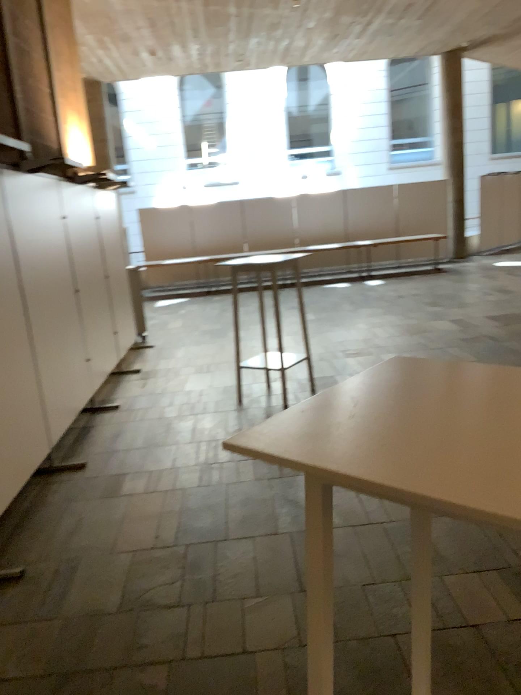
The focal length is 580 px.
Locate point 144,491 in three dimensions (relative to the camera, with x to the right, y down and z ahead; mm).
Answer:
(-676, 886, 3410)

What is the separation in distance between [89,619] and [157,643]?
1.15 ft

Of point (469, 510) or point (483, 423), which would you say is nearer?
point (469, 510)

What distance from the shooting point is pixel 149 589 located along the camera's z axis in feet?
8.18

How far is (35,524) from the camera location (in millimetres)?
3146

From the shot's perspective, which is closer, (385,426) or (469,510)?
(469,510)

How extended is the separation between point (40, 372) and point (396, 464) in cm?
354

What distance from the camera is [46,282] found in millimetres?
4266

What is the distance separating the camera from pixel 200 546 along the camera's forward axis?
2.79 m

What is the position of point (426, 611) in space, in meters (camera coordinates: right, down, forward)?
(0.48, 0.79, 1.70)

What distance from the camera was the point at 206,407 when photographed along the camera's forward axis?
15.6ft

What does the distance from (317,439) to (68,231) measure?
4510 mm

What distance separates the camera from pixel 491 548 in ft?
8.38

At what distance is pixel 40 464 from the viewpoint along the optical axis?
3.84 m

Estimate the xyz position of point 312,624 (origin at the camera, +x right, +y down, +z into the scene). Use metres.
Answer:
(0.09, 0.51, 1.04)

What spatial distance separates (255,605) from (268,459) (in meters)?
1.65

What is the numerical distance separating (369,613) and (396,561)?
397 millimetres

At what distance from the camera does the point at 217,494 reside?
3283 millimetres

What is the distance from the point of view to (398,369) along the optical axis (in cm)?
126

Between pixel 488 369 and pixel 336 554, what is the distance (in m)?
1.65
